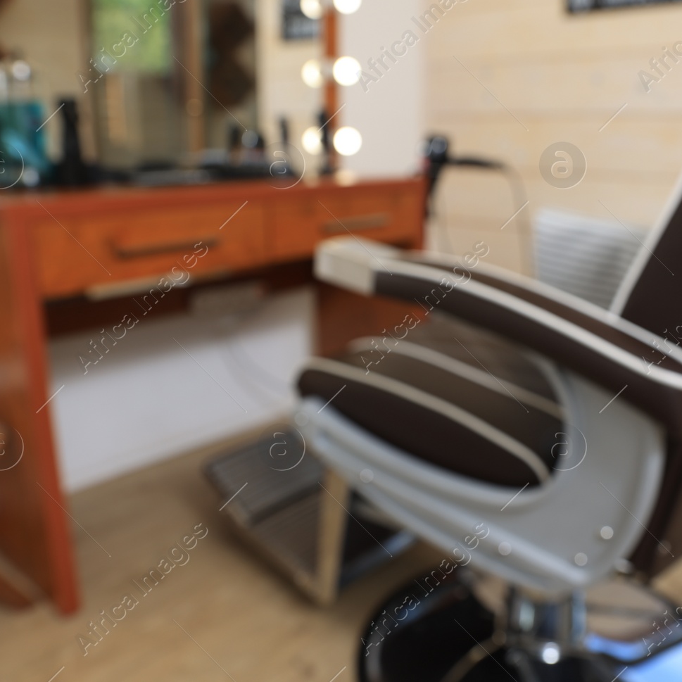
Query: Compare the depth of the wooden vanity desk and the chair armrest at 529,321; which is closer to the camera?
1: the wooden vanity desk
2: the chair armrest
Result: 2
Query: Between the wooden vanity desk at 106,251 and the wooden desk leg at 9,392, what's the distance?
1: 32 cm
2: 53 cm
Result: 1
Query: What's the range from the camera to the wooden desk leg at 9,392?
1: 323 cm
2: 225 cm
3: 156 cm
Result: 3
